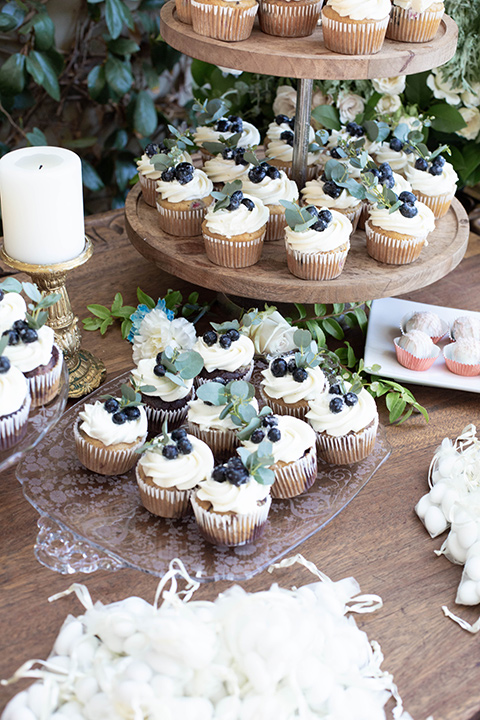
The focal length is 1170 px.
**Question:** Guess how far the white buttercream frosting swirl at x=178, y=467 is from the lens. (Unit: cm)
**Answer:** About 100.7 centimeters from the camera.

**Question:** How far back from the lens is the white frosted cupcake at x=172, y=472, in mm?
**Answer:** About 1006 millimeters from the camera.

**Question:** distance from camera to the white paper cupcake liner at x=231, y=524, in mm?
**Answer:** Looks like 977 millimeters.

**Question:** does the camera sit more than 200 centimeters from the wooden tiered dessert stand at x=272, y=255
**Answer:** no

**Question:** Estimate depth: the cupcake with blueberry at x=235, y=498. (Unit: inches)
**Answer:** It's roughly 38.4 inches from the lens.

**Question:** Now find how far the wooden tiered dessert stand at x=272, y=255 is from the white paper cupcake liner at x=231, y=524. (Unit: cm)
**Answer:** Roughly 36.6 centimeters in a straight line.

